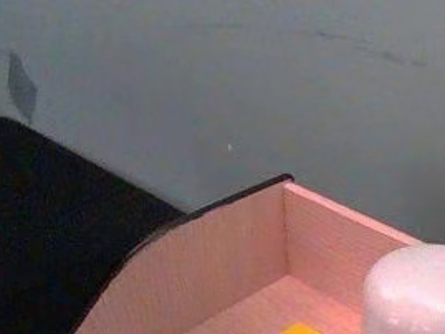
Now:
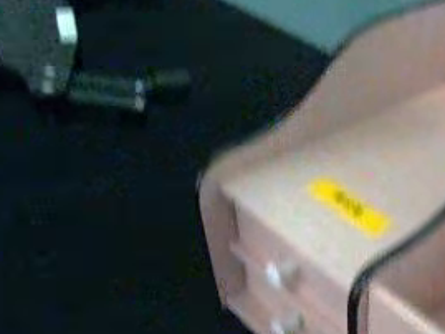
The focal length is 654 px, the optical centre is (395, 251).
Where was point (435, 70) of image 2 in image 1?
[264, 266]
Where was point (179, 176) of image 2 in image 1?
out of view
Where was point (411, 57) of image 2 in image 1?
[225, 259]
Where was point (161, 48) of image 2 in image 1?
out of view
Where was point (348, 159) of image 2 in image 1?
out of view
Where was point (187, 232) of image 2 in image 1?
out of view
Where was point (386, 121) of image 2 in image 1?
out of view
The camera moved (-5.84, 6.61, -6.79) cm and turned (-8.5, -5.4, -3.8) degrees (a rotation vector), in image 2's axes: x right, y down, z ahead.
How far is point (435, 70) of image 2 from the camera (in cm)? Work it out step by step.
Same point in image 1: (264, 266)
Lens distortion: small
Corrected for the turn = (264, 266) rotated by (8.5, 5.4, 3.8) degrees = (329, 162)
Disparity in x = 329 − 435 = -106 px
Pixels from centre = 329 − 395 = -66 px
Depth = (focal length × move right − pixels from centre × move ahead) ÷ disparity = (654 × (-5.84) − (-66) × (-6.79)) ÷ (-106) = (-3819.36 − 448.14) ÷ (-106) = -4267.5 ÷ (-106) = 40.3 cm
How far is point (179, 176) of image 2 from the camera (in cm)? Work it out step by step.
Same point in image 1: out of view, so can't triangulate
Depth ≈ 46.9 cm
